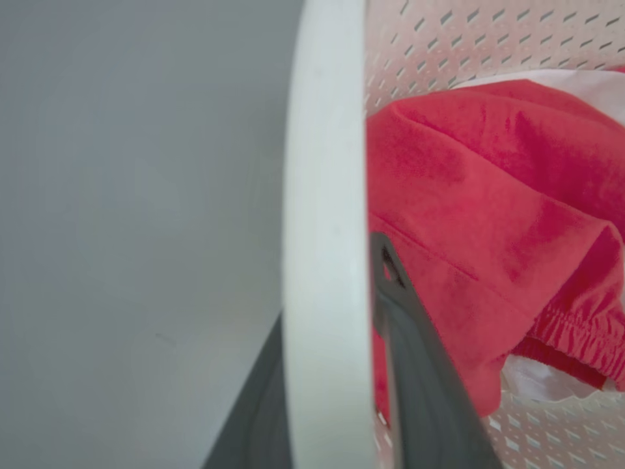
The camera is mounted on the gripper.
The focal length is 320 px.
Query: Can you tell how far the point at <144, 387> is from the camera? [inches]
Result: 8.2 in.
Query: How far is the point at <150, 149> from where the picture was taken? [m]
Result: 0.208 m.
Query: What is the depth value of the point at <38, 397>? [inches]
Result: 8.2 in.
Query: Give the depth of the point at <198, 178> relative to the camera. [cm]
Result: 20.9 cm.
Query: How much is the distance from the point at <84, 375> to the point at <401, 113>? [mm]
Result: 239 mm.
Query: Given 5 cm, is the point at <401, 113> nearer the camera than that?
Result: No.
